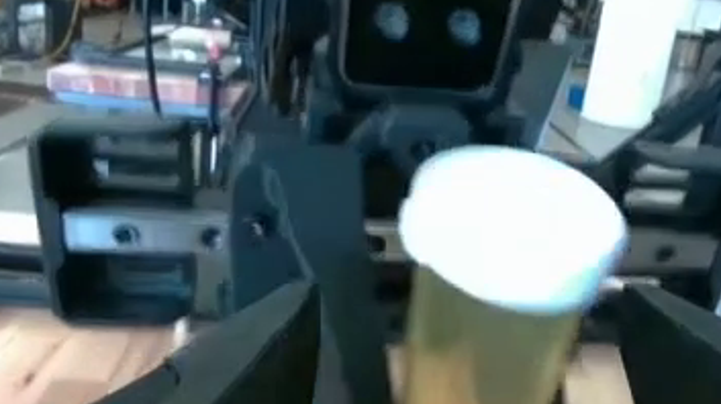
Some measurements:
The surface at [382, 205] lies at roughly 17.1 centimetres from the camera.
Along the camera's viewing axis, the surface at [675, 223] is 17.6 centimetres out.
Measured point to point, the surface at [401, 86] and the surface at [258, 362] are 11.7 centimetres apart.
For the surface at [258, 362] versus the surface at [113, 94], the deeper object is the surface at [113, 94].
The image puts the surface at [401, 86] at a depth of 18.0 centimetres.
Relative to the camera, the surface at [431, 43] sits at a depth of 17.5 centimetres.
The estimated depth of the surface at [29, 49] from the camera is 500.2 centimetres.
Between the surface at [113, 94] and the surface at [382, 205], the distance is 147.2 centimetres.
